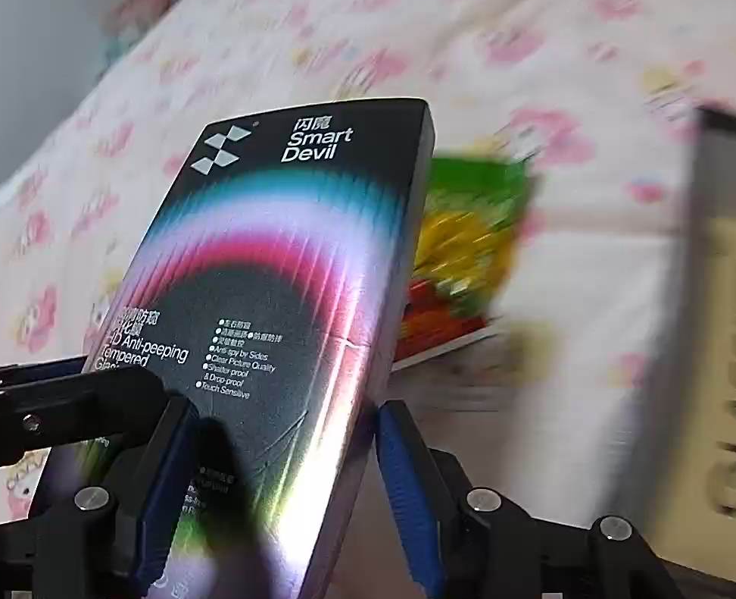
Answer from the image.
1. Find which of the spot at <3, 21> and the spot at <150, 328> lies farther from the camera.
the spot at <3, 21>
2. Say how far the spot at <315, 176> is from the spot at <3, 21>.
2.156 m
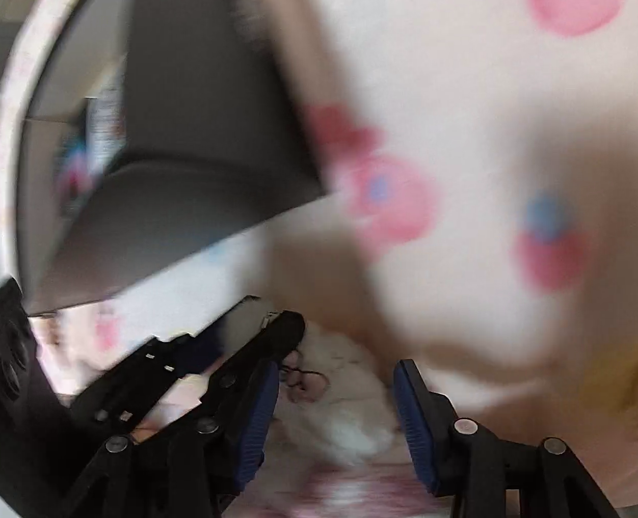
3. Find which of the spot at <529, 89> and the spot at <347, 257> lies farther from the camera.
the spot at <347, 257>
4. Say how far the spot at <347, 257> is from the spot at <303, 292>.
0.030 m
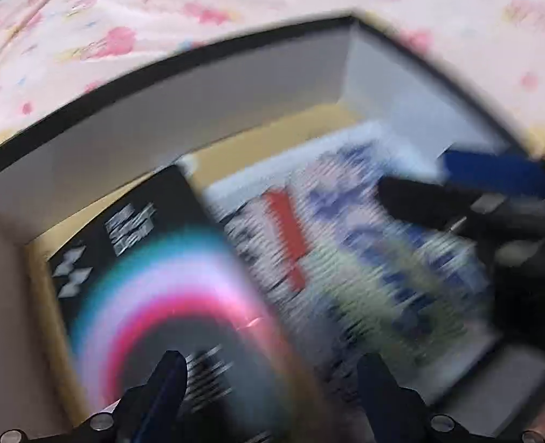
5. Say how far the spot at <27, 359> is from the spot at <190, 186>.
0.135 m
